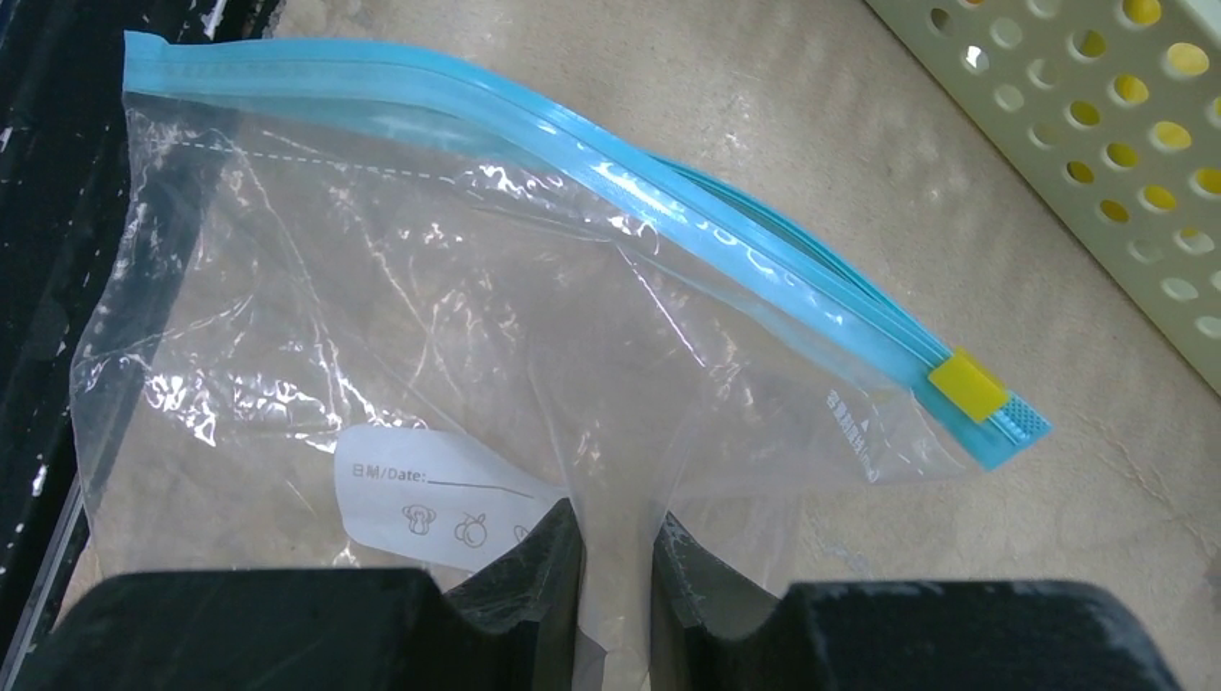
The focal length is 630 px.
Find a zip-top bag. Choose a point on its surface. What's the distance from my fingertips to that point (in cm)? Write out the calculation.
Where the fingertips would meet: at (611, 508), depth ≈ 14.6 cm
Zip-top bag: at (455, 317), depth ≈ 20.0 cm
Ahead = object depth - fingertip depth = 20.0 - 14.6 = 5.4 cm
Right of the fingertips ≈ -5.1 cm
Down from the fingertips ≈ -4.7 cm
Straight-line distance = √(ahead² + right² + down²) = √(5.4² + (-5.1)² + (-4.7)²) = 8.8 cm
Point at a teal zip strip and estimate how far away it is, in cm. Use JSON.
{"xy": [710, 219], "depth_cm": 13.3}
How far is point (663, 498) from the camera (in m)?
0.199
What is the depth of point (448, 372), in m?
0.199
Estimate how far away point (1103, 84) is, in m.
0.152
